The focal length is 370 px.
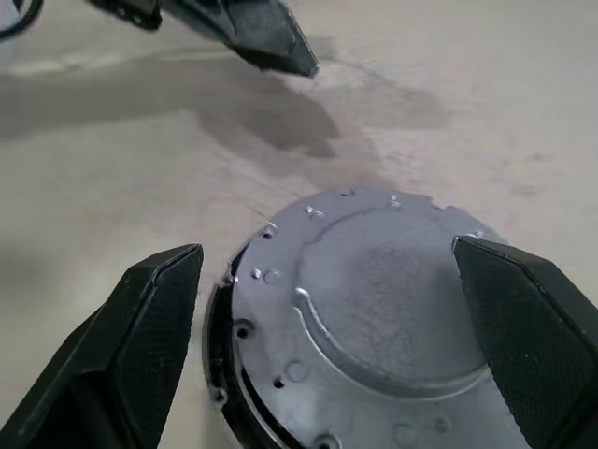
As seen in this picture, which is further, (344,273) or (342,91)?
(342,91)

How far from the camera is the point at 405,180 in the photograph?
18.9 centimetres

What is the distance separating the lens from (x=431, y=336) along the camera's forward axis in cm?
8.7

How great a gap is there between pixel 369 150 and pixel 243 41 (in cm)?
8.8

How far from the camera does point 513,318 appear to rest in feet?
0.237

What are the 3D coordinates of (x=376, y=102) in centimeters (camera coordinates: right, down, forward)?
(5.3, -7.8, 23.3)

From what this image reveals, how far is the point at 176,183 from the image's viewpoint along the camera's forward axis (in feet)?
0.573

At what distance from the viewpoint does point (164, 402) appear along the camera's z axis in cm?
7.0

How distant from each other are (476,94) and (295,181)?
152mm

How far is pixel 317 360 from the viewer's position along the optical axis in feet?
0.279

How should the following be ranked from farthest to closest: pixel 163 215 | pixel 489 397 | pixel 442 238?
pixel 163 215 > pixel 442 238 > pixel 489 397

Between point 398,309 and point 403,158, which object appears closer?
point 398,309

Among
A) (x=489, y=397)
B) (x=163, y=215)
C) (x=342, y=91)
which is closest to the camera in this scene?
(x=489, y=397)

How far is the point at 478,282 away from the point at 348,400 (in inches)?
1.58

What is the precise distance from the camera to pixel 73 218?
0.157m

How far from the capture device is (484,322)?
0.081 meters

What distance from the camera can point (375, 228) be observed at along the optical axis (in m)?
0.108

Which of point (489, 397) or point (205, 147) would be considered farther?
point (205, 147)

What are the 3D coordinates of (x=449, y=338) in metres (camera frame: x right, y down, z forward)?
(0.038, 0.027, 0.087)

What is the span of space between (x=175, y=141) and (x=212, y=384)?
13.9cm

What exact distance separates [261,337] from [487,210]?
0.458ft

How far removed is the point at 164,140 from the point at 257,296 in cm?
13.1

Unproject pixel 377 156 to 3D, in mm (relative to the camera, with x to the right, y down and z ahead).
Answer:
(46, -37, 201)
